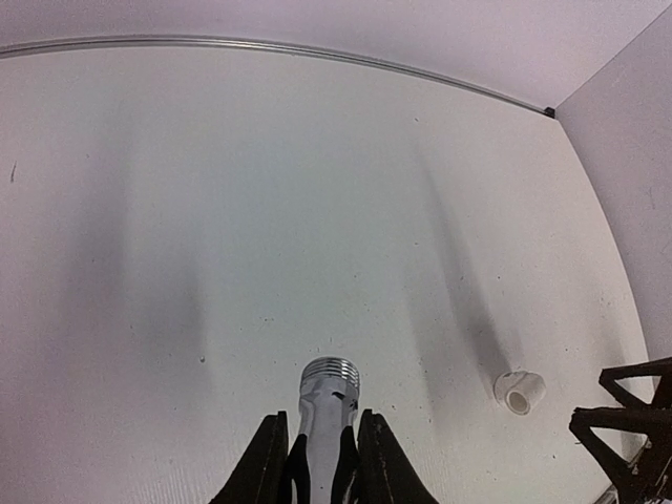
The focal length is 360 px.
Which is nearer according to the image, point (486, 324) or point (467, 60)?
point (486, 324)

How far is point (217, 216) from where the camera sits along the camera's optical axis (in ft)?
1.022

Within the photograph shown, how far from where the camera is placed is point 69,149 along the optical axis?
11.10 inches

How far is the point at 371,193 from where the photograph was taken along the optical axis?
0.382 metres

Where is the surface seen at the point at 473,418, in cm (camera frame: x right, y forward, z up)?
(14.9, 31.6, -17.7)

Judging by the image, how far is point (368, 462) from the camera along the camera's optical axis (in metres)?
0.069

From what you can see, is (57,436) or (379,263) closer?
(57,436)

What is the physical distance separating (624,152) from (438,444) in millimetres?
699

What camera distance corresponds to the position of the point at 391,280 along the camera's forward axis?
347 millimetres

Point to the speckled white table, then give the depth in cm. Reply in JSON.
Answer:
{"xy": [210, 210], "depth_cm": 31.1}

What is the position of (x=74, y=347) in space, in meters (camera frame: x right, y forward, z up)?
(-0.199, 0.225, -0.080)

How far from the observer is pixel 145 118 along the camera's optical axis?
12.78 inches

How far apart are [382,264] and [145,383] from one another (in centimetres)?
24.2

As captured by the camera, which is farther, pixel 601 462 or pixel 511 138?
pixel 511 138

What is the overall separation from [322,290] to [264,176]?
12.5 cm

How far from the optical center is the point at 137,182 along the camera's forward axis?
29.6 centimetres

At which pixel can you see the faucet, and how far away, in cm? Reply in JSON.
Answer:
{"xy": [330, 386], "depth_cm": 10.0}

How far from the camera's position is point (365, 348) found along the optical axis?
0.310m

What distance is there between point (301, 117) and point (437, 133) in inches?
7.80
